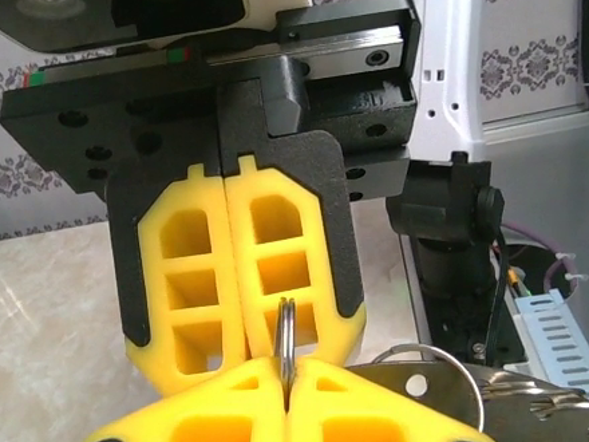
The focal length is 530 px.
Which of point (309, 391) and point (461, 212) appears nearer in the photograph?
point (309, 391)

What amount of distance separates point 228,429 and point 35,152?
8.9 centimetres

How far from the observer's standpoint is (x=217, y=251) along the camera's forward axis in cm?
11.0

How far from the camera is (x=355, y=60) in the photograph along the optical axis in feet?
0.42

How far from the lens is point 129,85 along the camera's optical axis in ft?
0.39

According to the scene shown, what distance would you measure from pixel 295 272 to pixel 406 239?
484 millimetres

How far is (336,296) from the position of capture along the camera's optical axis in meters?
0.11

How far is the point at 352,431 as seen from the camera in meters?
0.07

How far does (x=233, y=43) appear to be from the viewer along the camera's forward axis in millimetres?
129

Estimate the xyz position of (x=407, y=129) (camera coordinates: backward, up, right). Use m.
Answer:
(-0.148, 0.026, 0.032)

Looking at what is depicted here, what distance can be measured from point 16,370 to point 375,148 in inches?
21.98

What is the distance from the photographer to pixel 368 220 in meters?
0.63

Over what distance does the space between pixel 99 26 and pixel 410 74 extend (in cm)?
8.1

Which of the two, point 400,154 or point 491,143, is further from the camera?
point 491,143

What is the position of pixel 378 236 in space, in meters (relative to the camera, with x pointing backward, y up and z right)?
(-0.601, -0.017, 0.095)

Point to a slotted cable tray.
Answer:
(554, 330)

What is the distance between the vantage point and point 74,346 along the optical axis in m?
0.58

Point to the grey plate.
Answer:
[573, 435]

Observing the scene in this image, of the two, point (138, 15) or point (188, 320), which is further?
point (188, 320)
